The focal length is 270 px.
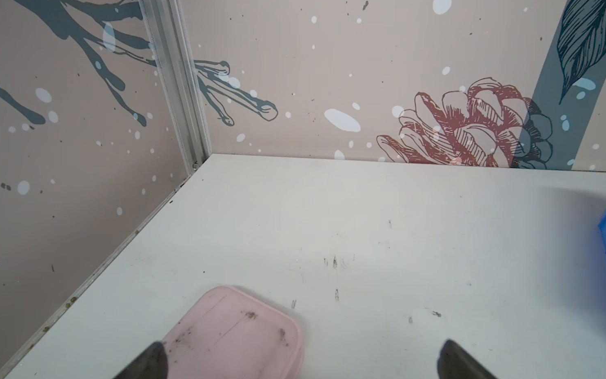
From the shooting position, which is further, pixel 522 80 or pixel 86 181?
pixel 522 80

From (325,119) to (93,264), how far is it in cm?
38.6

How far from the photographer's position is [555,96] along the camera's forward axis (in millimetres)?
409

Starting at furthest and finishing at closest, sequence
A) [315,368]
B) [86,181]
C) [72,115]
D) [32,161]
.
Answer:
[86,181], [72,115], [32,161], [315,368]

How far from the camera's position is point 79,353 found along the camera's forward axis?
8.21 inches

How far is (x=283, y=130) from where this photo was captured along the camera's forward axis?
494 mm

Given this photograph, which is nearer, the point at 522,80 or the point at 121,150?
the point at 121,150

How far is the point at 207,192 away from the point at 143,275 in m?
0.14

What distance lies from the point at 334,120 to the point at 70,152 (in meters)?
0.36

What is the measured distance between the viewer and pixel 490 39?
1.278 ft

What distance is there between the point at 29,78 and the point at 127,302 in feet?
0.73

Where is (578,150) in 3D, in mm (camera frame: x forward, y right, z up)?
(433, 429, 57)

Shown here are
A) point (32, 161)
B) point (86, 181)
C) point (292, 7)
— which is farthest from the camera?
point (292, 7)

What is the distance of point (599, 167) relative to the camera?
0.44m

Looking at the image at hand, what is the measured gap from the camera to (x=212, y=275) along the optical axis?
26.8 cm

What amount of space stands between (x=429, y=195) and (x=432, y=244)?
3.61 inches

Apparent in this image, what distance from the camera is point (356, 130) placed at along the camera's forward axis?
47.5cm

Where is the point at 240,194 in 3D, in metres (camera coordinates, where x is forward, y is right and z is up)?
(0.383, -0.087, -0.007)

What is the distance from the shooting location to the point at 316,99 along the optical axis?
0.46m

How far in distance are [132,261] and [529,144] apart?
57.8 cm

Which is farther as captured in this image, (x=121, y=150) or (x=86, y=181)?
(x=121, y=150)

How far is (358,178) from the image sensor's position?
1.339 feet

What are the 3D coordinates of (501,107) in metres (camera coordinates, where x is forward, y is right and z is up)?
(0.426, 0.304, 0.117)
